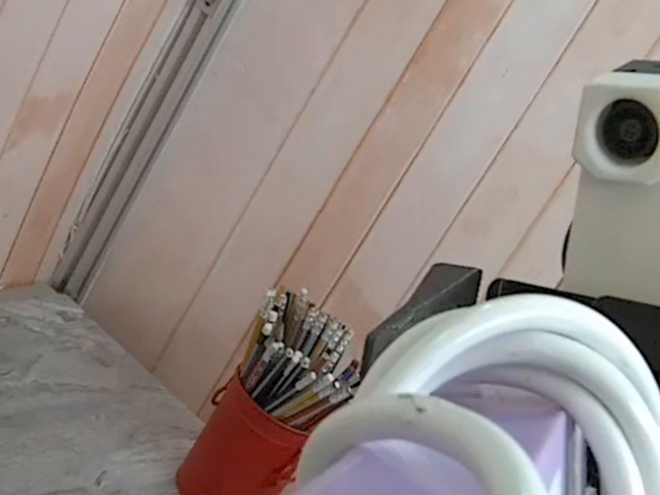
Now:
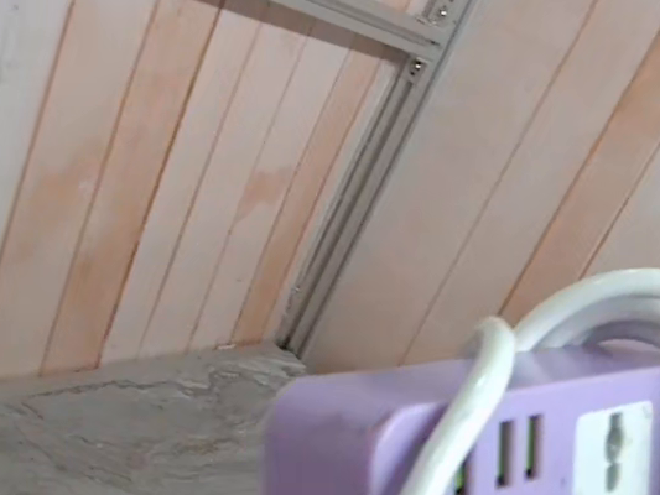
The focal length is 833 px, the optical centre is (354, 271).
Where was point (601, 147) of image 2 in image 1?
[396, 98]
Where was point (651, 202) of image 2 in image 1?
[440, 157]
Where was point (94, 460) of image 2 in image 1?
out of view
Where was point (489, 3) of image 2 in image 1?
out of view
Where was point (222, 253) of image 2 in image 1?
out of view
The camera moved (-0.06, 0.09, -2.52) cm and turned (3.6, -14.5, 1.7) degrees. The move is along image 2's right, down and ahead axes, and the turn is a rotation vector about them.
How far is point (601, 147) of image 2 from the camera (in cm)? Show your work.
Match in image 1: (396, 98)
Lens distortion: small, but non-square pixels can throw off triangulation
Depth by eye ≈ 83.2 cm
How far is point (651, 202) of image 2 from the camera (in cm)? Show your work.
Match in image 1: (440, 157)
Lens distortion: small, but non-square pixels can throw off triangulation
Depth by eye ≈ 80.8 cm
